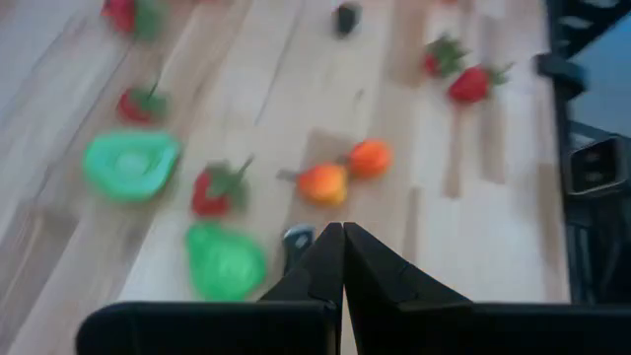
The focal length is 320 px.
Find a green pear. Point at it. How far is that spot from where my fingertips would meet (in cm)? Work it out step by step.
Where the fingertips would meet: pixel (347, 236), depth ≈ 11.0 cm
Green pear: pixel (226, 260), depth ≈ 19.8 cm
Forward = object depth - fingertip depth = 19.8 - 11.0 = 8.8 cm
Right of the fingertips ≈ -6.7 cm
Down from the fingertips ≈ 3.1 cm
Straight-line distance = √(forward² + right² + down²) = √(8.8² + (-6.7)² + 3.1²) = 11.5 cm
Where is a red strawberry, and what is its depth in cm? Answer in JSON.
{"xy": [211, 189], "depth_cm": 20.2}
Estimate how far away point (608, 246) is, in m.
0.249
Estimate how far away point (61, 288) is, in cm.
19.4
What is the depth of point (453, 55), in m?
0.287
